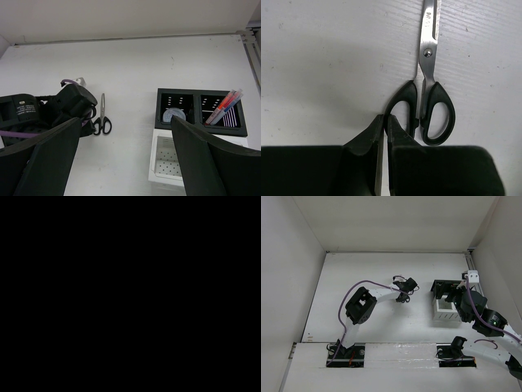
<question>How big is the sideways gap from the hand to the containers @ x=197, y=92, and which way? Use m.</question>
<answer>right 0.165 m</answer>
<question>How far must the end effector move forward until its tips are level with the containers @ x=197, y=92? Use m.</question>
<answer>0.178 m</answer>
